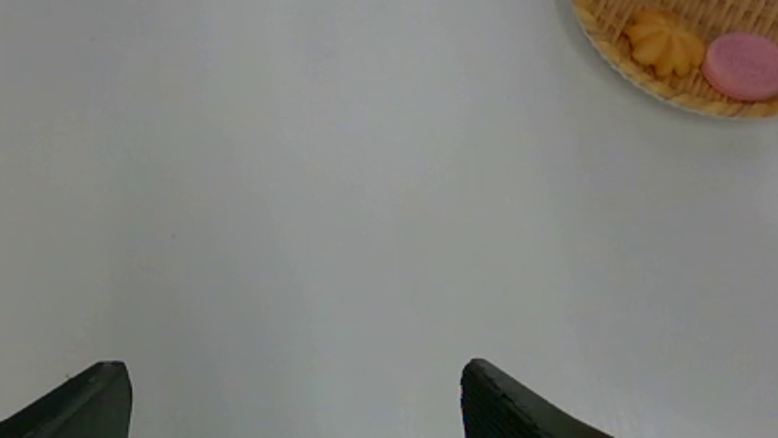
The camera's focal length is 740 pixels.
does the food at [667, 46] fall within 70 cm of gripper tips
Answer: yep
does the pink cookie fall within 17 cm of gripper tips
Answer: nope
